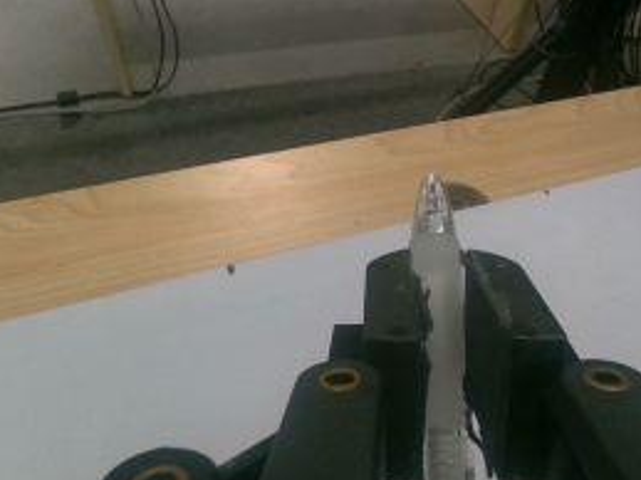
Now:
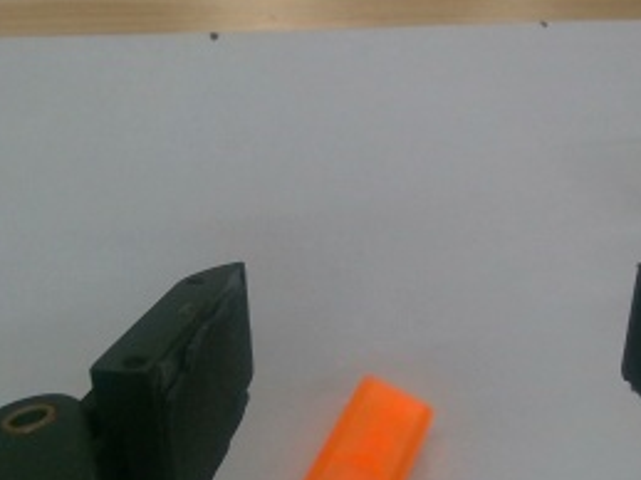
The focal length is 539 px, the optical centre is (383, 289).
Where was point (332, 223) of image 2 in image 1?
out of view
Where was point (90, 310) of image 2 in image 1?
out of view
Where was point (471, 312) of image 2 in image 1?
out of view
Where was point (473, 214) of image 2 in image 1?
out of view
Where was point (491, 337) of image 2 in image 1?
out of view
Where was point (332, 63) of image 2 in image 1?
out of view
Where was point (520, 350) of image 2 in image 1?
out of view
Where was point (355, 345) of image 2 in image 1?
out of view
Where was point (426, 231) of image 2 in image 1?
out of view
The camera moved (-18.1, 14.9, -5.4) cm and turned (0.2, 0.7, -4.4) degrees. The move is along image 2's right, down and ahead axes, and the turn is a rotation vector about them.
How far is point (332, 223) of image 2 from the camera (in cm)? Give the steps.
Match in image 1: out of view, so can't triangulate
Depth by eye: about 21.2 cm
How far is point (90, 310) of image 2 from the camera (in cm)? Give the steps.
Match in image 1: out of view, so can't triangulate
Depth by eye: about 17.3 cm
